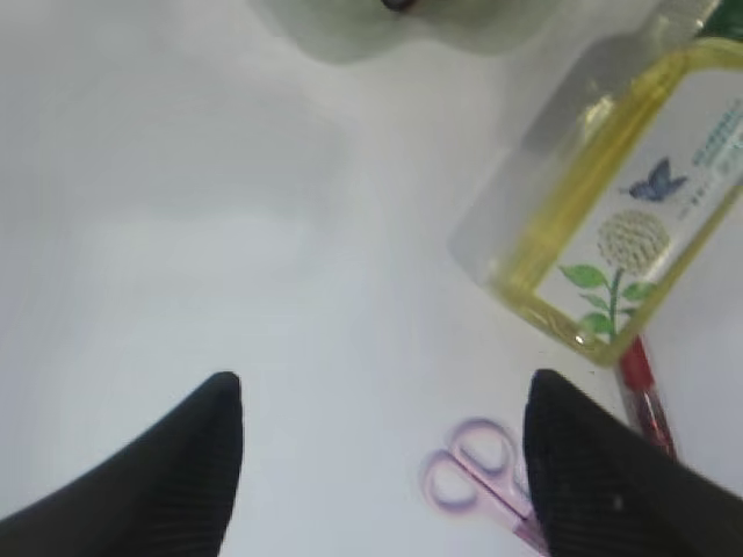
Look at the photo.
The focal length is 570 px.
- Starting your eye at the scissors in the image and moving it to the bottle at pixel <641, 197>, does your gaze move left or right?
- Right.
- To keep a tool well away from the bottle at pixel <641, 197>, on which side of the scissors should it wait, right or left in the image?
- Left.
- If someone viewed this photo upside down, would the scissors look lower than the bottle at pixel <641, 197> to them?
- No.
